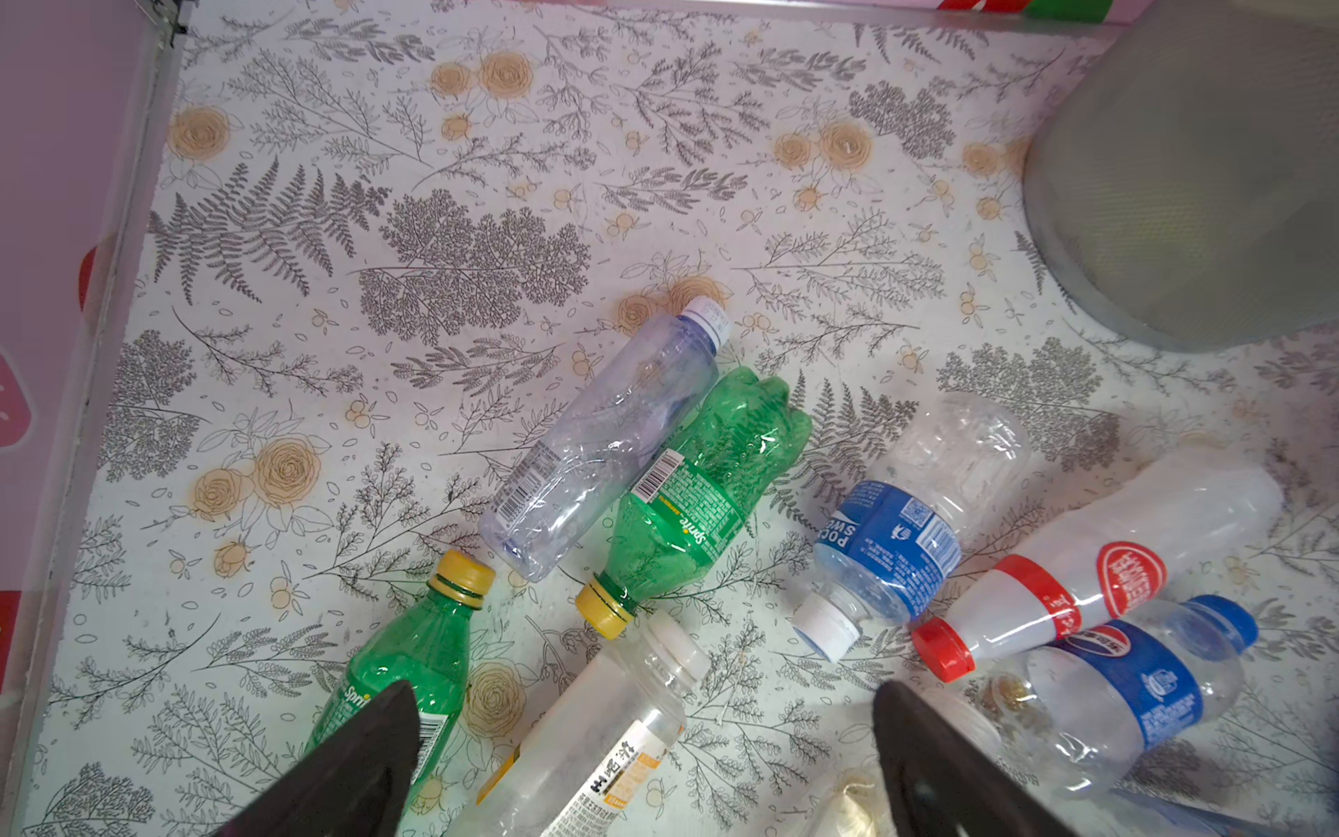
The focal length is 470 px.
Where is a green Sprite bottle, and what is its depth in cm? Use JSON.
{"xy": [699, 489], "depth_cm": 24.3}
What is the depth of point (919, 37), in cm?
38.2
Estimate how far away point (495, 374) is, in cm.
31.1
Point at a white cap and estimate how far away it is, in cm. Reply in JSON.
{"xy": [825, 629], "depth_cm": 25.0}
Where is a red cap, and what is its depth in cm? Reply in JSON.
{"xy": [936, 640], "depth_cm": 27.3}
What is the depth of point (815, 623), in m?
0.252
